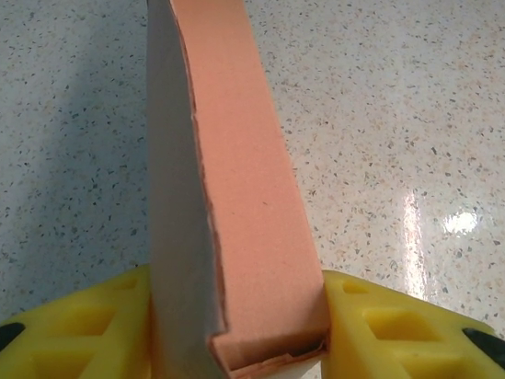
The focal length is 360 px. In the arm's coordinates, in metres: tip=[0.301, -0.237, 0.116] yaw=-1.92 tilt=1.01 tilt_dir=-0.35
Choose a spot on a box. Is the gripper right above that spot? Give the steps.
Box: pixel (236, 141)
Where the gripper would land: (241, 289)
Offset right in the image ≈ -0.002 m
Offset up in the image ≈ 0.037 m
Image right, in the arm's axes = (cos(yaw), sin(yaw)) = (cos(-1.92), sin(-1.92)) = (-0.342, -0.940)
Image up, in the arm's axes = (-sin(yaw), cos(yaw)) = (0.940, -0.342)
Move = offset right * image right + offset up * image up = -0.002 * (-0.342, -0.940) + 0.037 * (0.940, -0.342) = (0.035, -0.011) m
Target = tip + move = (0.301, -0.237) + (0.035, -0.011) = (0.336, -0.248) m
Distance to move = sqrt(0.035^2 + (-0.011)^2) = 0.037 m
Lined up (within 0.02 m)? 0.037 >= 0.02, so no
